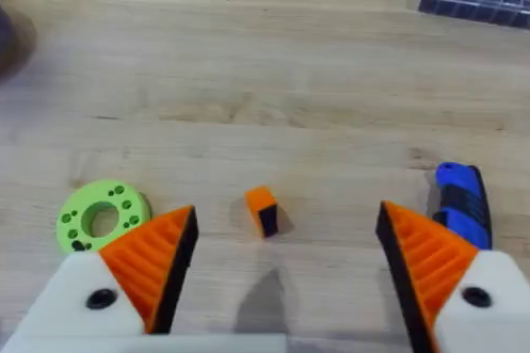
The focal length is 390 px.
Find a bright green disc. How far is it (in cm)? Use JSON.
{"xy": [101, 195], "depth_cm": 40.6}
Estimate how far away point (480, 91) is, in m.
0.476
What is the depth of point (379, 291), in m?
0.389
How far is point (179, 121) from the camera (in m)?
0.461
